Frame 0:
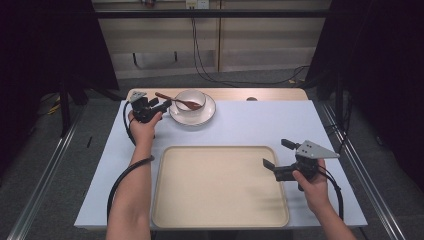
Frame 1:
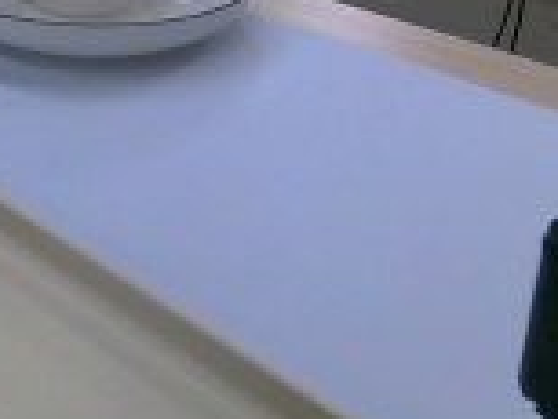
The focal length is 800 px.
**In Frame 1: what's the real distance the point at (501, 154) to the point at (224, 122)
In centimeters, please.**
11.4 centimeters

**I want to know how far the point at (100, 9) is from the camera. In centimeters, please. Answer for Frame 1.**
39.5 centimeters

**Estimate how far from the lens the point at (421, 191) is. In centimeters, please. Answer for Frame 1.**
32.6 centimeters

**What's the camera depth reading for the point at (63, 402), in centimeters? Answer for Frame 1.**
20.8 centimeters

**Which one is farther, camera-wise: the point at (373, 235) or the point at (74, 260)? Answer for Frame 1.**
The point at (373, 235)

